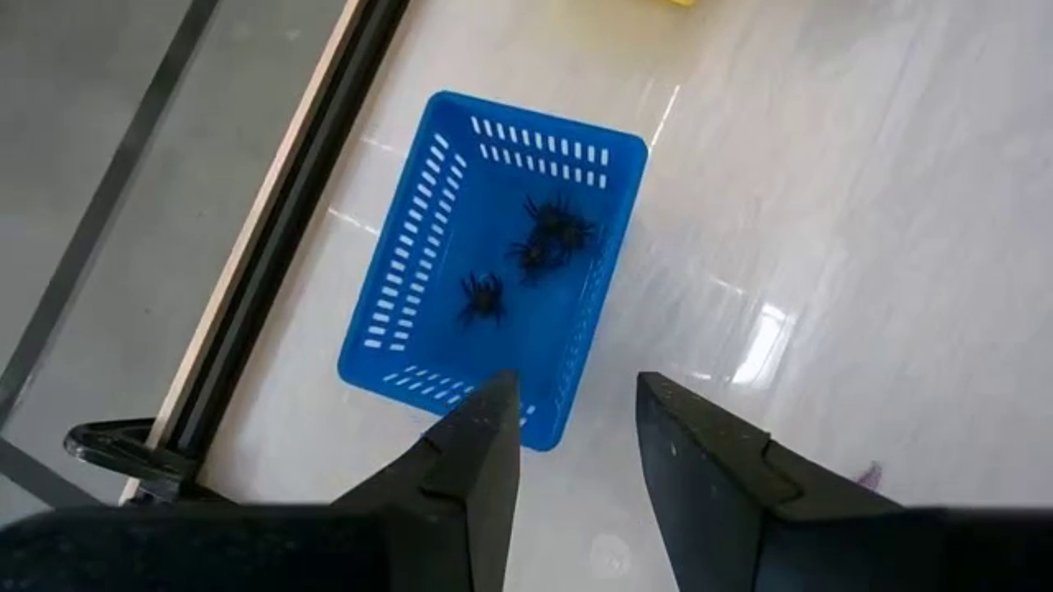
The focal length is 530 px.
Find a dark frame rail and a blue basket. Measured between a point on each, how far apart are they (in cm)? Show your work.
Dark frame rail: pixel (282, 247), depth ≈ 32.3 cm
Blue basket: pixel (413, 265), depth ≈ 29.0 cm
Offset across the image ≈ 8.9 cm
Depth offset = 32.3 - 29.0 = 3.3 cm
Distance = sqrt(offset across the image^2 + depth offset^2) = sqrt(8.9^2 + 3.3^2) = 9.5 cm
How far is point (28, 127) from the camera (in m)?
1.462
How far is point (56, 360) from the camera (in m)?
1.346
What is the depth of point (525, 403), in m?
0.290
